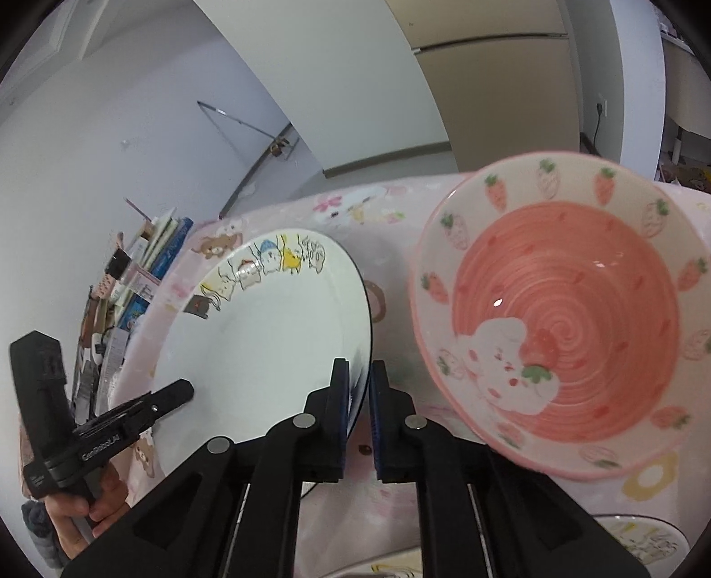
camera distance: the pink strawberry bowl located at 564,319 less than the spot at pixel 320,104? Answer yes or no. yes
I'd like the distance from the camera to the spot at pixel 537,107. about 60.9 centimeters
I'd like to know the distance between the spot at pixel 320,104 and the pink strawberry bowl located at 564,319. about 167.7 centimeters
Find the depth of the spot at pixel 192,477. about 5.0 centimeters
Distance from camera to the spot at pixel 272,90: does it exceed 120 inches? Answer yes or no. no
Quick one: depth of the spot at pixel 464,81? about 64.1 centimeters
